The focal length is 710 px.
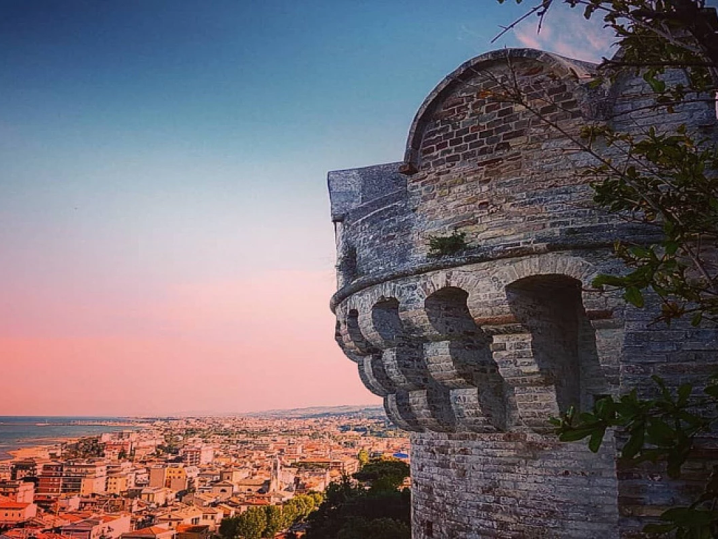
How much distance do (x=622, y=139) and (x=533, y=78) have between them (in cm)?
226

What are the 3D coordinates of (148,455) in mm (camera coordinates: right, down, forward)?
(-9813, 8638, 32778)

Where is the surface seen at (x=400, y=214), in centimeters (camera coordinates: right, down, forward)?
(44, -58, 748)

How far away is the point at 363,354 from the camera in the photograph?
8236 millimetres

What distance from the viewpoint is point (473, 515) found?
690 centimetres

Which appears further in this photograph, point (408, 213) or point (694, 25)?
point (408, 213)

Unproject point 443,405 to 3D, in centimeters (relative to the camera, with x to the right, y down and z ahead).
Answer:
(88, 141, 733)

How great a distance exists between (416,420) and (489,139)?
3.04 metres

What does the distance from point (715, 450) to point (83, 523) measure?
20.7 m

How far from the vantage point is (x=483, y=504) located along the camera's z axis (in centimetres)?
683

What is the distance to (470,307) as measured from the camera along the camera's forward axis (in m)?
6.40

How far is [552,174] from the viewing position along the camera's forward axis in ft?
20.7

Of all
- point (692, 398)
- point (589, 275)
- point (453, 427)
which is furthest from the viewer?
point (453, 427)

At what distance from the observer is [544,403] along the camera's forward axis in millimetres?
6282

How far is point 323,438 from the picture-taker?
164 ft

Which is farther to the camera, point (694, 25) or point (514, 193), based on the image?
point (514, 193)

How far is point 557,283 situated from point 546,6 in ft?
10.1

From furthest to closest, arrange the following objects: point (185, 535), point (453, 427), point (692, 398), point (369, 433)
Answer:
point (369, 433), point (185, 535), point (453, 427), point (692, 398)

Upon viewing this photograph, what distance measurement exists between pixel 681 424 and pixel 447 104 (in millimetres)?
3955

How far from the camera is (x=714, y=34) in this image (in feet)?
11.7

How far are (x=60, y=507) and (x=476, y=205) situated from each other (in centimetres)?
2020

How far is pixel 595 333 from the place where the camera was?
5909 mm

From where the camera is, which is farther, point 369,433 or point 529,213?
point 369,433
